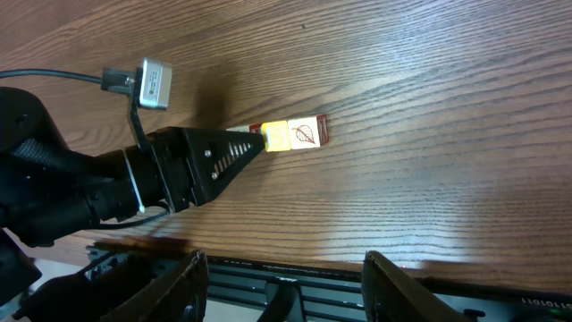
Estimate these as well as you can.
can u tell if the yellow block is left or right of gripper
left

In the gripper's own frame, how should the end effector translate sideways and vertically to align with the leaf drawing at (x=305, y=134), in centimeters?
right by 2.0; down by 2.4

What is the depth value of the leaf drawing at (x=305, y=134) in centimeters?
28.2

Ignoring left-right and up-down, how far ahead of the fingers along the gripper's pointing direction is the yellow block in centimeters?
20.8

